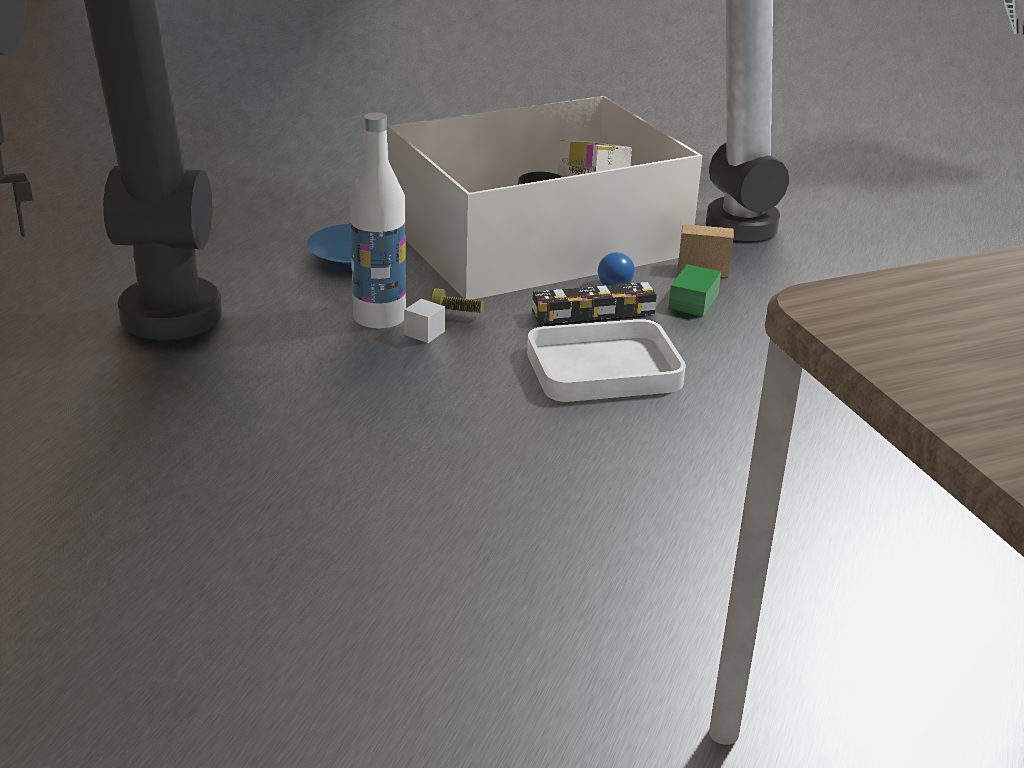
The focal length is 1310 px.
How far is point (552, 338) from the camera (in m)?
1.833
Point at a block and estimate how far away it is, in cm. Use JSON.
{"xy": [694, 290], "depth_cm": 191.6}
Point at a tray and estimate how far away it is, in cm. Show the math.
Pixel: (605, 360)
Opposite edges: (532, 366), (679, 354)
Apparent span = √((679 − 532)² + (366 − 354)²) = 147 px
Real span ≈ 20.3 cm
Depth = focal length × real span ÷ apparent span = 1310 × 20.3 ÷ 147 = 180.9 cm
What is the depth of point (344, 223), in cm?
217.0
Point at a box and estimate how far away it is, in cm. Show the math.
Pixel: (706, 248)
Opposite edges: (680, 248), (730, 253)
Apparent span = √((730 − 680)² + (253 − 248)²) = 50 px
Real span ≈ 7.7 cm
Depth = focal length × real span ÷ apparent span = 1310 × 7.7 ÷ 50 = 201.7 cm
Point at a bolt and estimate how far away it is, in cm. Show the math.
Pixel: (456, 302)
Opposite edges: (431, 295), (482, 309)
Apparent span = √((482 − 431)² + (309 − 295)²) = 53 px
Real span ≈ 7.6 cm
Depth = focal length × real span ÷ apparent span = 1310 × 7.6 ÷ 53 = 187.8 cm
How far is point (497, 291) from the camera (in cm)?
196.7
